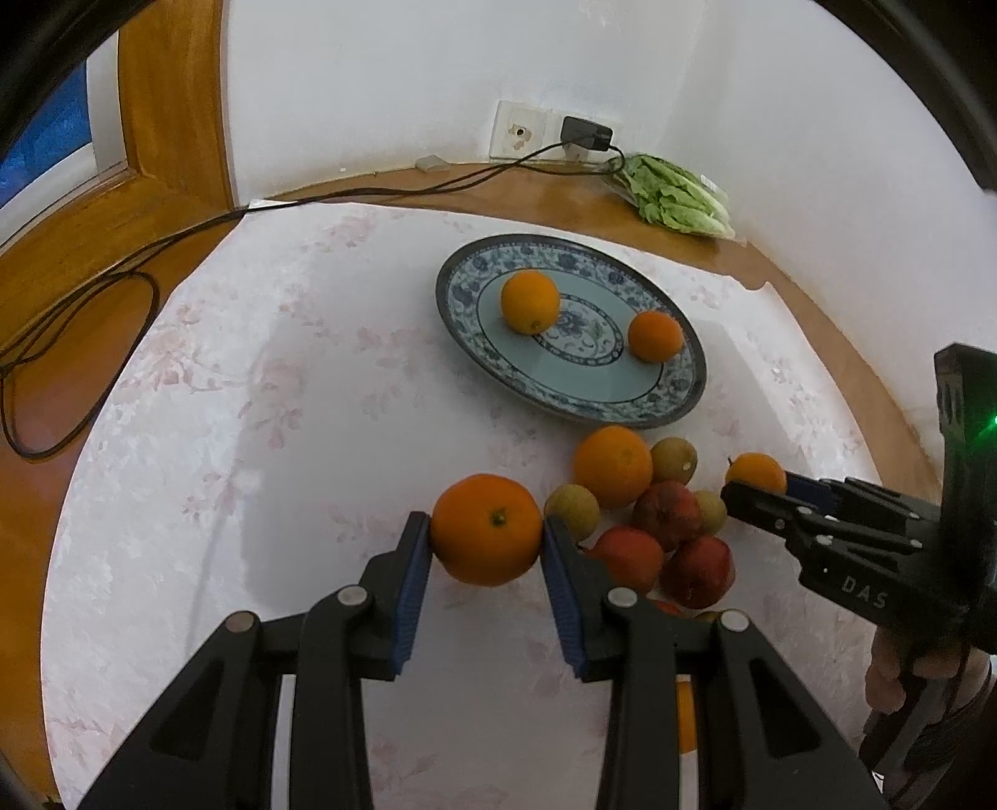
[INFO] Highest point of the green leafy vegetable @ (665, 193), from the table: 0.07 m
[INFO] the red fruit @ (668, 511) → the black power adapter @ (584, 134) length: 0.52 m
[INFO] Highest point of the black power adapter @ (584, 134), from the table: 0.09 m
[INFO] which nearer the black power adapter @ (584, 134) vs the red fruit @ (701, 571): the red fruit
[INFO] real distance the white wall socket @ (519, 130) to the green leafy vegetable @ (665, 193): 0.21 m
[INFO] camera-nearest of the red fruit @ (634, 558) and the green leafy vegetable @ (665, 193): the red fruit
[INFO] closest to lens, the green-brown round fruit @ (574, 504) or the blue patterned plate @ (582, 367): the green-brown round fruit
